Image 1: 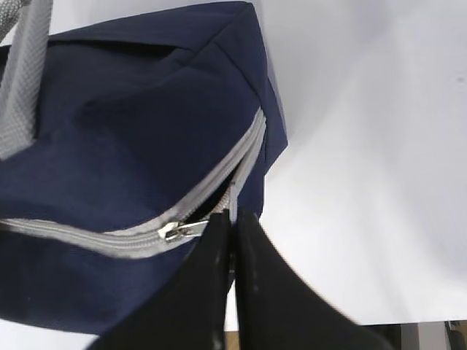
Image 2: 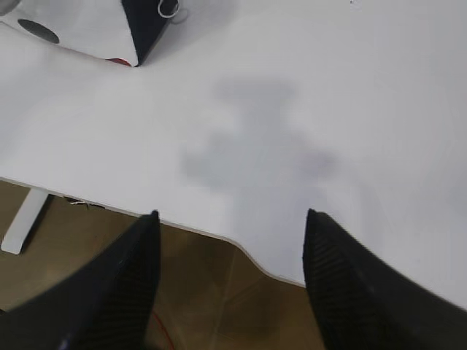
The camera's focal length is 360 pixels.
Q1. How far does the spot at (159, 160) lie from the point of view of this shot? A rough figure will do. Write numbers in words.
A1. Seventeen inches.

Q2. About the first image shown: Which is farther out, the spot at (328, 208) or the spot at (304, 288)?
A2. The spot at (328, 208).

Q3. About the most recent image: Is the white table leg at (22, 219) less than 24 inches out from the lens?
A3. No.

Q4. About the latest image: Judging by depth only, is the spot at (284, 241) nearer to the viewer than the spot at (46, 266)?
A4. Yes.

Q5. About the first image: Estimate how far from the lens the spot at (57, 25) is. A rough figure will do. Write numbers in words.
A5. Sixteen inches.

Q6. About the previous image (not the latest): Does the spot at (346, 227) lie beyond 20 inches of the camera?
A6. No.

